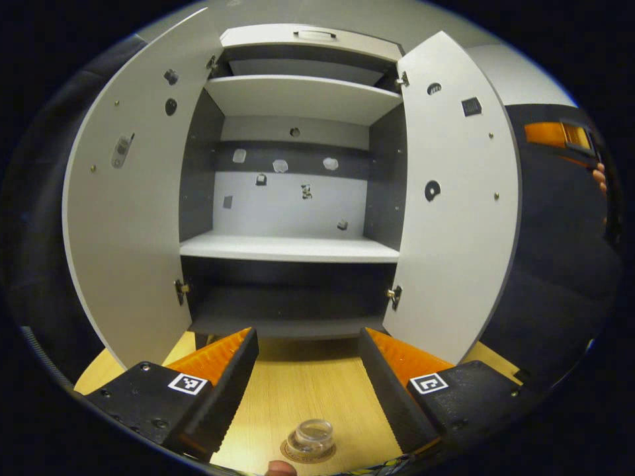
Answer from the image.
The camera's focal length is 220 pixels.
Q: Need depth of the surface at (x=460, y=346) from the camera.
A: Approximately 20.2 centimeters
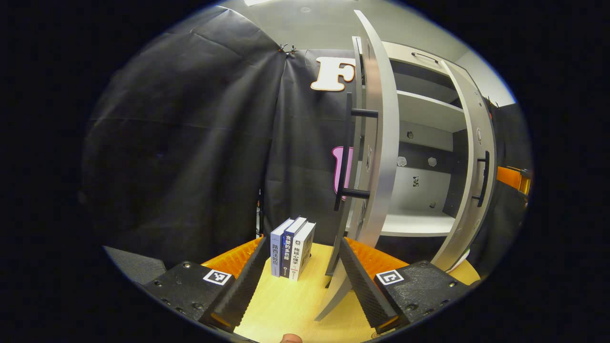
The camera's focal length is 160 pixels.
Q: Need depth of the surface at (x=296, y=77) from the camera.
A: Approximately 72.0 centimeters
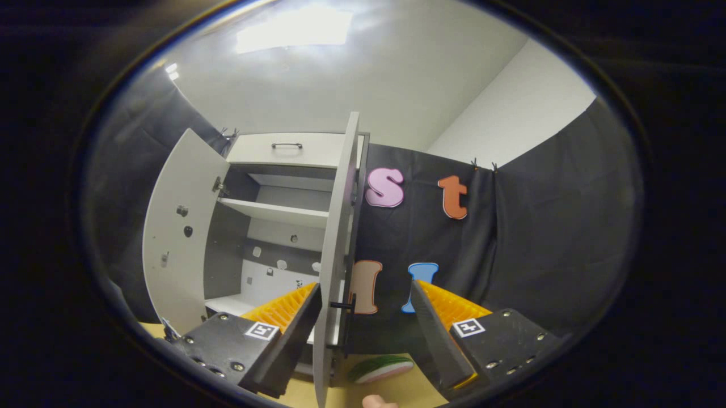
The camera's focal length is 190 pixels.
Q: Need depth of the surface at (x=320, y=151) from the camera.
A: Approximately 54.1 centimeters
